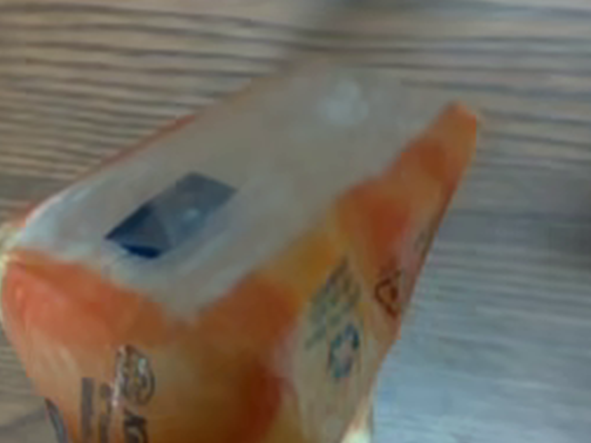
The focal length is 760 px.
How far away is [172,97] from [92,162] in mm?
36

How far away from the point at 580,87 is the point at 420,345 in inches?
3.56

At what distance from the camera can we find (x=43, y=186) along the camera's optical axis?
25.5 centimetres

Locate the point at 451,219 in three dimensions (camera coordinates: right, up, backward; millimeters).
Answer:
(46, 1, -239)

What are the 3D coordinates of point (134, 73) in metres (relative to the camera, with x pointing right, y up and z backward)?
(-0.052, 0.048, -0.240)

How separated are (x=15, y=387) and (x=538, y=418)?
0.605 feet

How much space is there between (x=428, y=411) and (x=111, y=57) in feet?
0.51

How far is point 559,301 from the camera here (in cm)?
24.1

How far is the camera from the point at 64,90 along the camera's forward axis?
24.5cm

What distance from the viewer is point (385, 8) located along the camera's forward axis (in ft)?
0.73

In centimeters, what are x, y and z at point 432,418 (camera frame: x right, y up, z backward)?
(4.3, -6.4, -25.9)

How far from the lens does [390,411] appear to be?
0.855ft

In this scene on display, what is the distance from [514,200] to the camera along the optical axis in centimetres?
23.4

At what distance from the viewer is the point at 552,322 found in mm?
243

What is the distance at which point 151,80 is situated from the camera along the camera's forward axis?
23.9cm

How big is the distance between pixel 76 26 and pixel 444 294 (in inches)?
5.67

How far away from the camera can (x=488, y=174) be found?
0.765 feet

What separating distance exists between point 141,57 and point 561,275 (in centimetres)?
14.3
